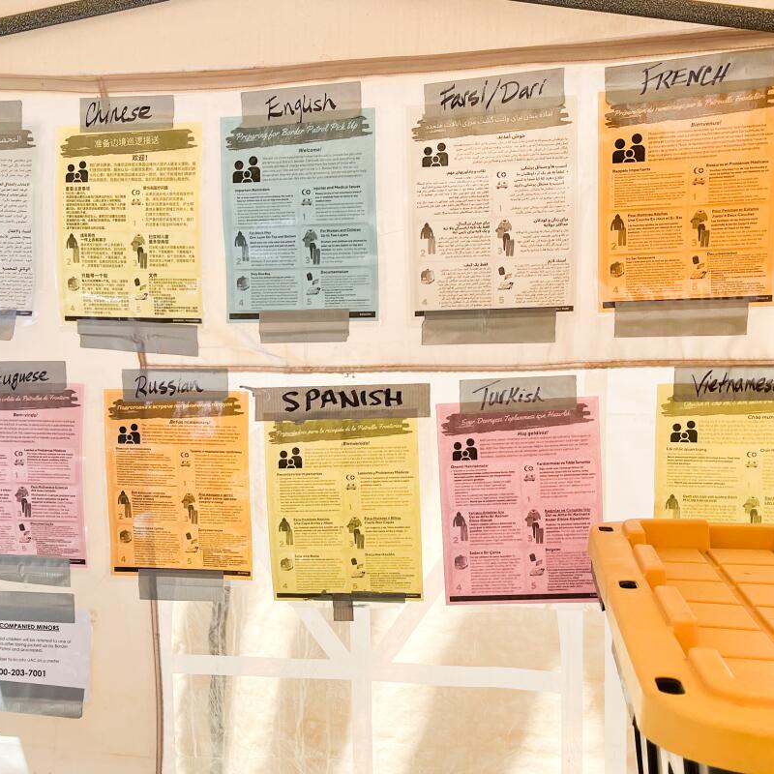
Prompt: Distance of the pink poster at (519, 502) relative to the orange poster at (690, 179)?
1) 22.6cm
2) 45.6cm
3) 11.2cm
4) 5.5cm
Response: 2

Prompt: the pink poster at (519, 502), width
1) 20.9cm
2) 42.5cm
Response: 1

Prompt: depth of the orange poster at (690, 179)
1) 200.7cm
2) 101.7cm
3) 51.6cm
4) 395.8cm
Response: 2

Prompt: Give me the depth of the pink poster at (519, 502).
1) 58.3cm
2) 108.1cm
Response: 2

